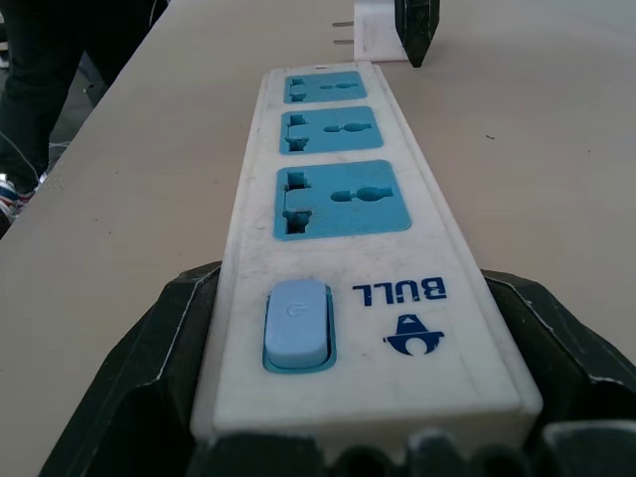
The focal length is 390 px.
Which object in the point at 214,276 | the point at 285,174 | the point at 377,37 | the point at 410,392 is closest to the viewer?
the point at 410,392

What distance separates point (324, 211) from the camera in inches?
3.92

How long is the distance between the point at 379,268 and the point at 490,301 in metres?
0.022

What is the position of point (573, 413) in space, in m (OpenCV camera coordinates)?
(0.040, 0.027, 0.059)

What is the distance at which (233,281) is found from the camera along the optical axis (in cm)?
8.3

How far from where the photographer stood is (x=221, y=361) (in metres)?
0.069

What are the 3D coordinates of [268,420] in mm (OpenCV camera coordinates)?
(-7, 28, 61)

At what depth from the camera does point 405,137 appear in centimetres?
12.8

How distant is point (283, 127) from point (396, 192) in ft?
0.177

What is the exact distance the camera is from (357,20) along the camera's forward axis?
261 mm

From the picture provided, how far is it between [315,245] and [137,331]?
0.040m

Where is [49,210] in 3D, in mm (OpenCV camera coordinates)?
(-120, -13, 177)

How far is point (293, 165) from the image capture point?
0.390 ft

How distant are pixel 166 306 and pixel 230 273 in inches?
0.63

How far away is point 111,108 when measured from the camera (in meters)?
0.257

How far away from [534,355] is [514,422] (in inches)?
0.48

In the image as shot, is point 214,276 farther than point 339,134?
No

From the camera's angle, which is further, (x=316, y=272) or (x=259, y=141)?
(x=259, y=141)

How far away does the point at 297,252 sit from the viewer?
0.088 m

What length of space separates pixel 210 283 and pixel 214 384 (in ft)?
0.079

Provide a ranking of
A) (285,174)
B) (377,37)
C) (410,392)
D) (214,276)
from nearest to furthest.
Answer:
(410,392)
(214,276)
(285,174)
(377,37)

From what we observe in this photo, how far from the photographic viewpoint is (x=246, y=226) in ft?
0.321

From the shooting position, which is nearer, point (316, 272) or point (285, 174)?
point (316, 272)
